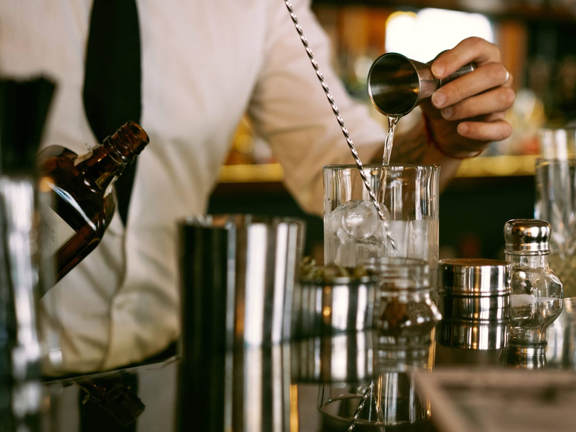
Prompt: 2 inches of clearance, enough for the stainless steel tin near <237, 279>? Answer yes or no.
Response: No.

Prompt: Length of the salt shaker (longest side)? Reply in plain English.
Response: Approximately 4.0 inches.

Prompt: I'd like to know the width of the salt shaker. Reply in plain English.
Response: Approximately 1.5 inches.

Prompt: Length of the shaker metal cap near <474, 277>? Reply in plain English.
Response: around 2.1 inches

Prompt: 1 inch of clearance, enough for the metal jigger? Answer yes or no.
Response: No.

